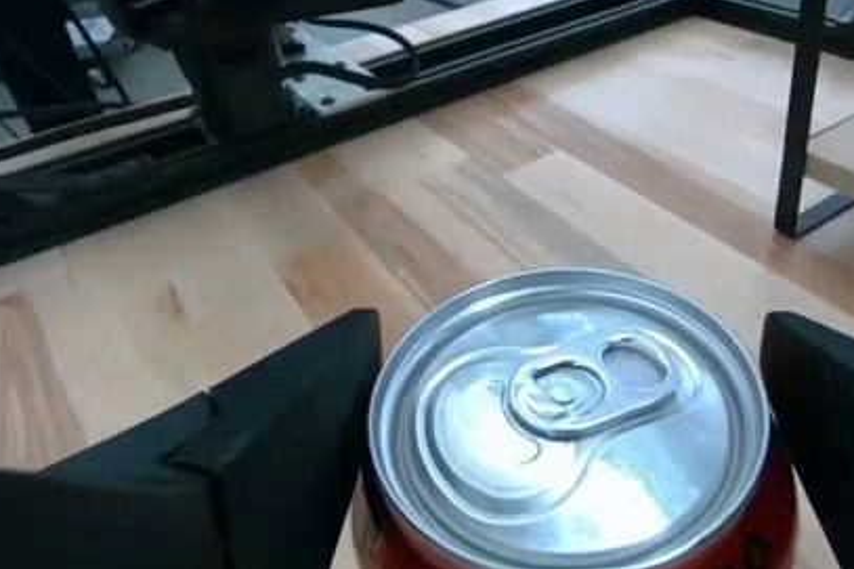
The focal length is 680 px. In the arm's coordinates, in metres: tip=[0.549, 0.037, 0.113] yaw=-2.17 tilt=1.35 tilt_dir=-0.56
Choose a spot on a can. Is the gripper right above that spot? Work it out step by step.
Can: pixel (580, 473)
Spot straight below the gripper: (576, 340)
Gap right in the image ~ -0.001 m
Gap up in the image ~ -0.030 m
Image right, in the arm's axes = (cos(yaw), sin(yaw)) = (cos(-2.17), sin(-2.17)) = (-0.564, -0.826)
Image up, in the arm's axes = (-sin(yaw), cos(yaw)) = (0.826, -0.564)
Move = gap right * image right + gap up * image up = -0.001 * (-0.564, -0.826) + (-0.030) * (0.826, -0.564) = (-0.024, 0.018) m
Goal = tip + move = (0.549, 0.037) + (-0.024, 0.018) = (0.525, 0.055) m
Distance to move = sqrt((-0.024)**2 + 0.018**2) = 0.030 m
Lined up (within 0.02 m)? 0.030 >= 0.02, so no
